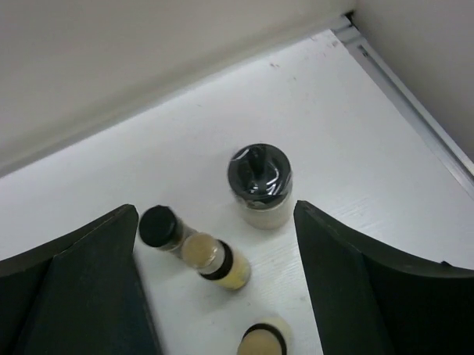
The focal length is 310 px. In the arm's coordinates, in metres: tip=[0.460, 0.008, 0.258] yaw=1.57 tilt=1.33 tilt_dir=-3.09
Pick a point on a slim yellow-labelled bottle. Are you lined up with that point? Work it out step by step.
Slim yellow-labelled bottle: at (220, 264)
Going straight down, the gripper lands at: (263, 274)
Error right in the picture ≈ -0.022 m
Error up in the picture ≈ -0.007 m, ignoring height (the point only appears above the landing spot because of the viewpoint)
Picture right, in the arm's axes = (cos(yaw), sin(yaw)) = (cos(1.57), sin(1.57)) = (0.001, 1.000)
Picture up, in the arm's axes = (-sin(yaw), cos(yaw)) = (-1.000, 0.001)
Move = error right × picture right + error up × picture up = -0.022 × (0.001, 1.000) + (-0.007) × (-1.000, 0.001) = (0.007, -0.022) m
Target = tip + move = (0.460, 0.008) + (0.007, -0.022) = (0.467, -0.014) m
Distance to move = √(0.007² + (-0.022)²) = 0.023 m
Lined up (within 0.02 m)? 0.023 ≥ 0.02, so no
